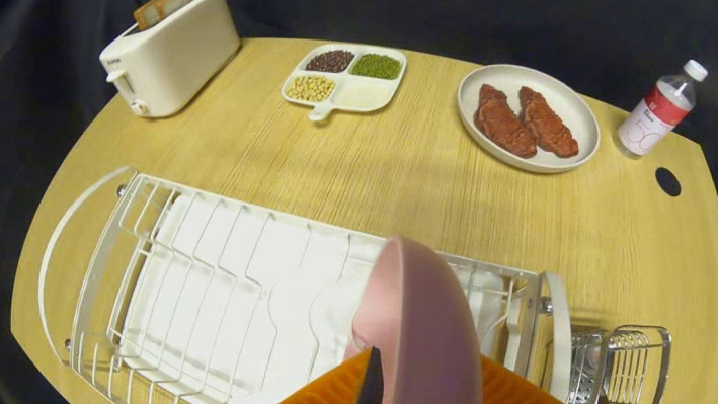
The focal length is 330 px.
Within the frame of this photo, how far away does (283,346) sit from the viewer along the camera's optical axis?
0.258m

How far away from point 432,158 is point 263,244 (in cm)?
20.0

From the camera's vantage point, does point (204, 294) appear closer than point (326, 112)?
Yes

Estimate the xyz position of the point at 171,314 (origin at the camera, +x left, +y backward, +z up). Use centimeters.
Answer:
(19.3, -27.6, -12.1)

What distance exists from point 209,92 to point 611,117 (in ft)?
1.947

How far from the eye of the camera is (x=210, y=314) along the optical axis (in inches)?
10.82

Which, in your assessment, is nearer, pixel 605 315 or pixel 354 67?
pixel 605 315

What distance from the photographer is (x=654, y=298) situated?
0.249 meters

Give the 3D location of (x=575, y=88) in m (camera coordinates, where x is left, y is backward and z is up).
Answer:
(-0.336, -0.421, 0.219)

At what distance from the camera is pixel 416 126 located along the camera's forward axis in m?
0.372

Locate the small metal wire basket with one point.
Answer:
(625,368)

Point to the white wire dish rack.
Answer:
(215, 297)

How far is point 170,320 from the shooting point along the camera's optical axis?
0.271 m

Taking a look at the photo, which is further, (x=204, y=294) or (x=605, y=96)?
(x=605, y=96)

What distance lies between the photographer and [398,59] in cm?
42.8

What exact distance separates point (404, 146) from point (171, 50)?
0.343 m

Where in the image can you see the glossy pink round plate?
(417,388)

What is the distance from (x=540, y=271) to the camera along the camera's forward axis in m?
0.279

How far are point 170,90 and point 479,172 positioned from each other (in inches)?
16.32

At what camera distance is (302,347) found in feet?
0.840
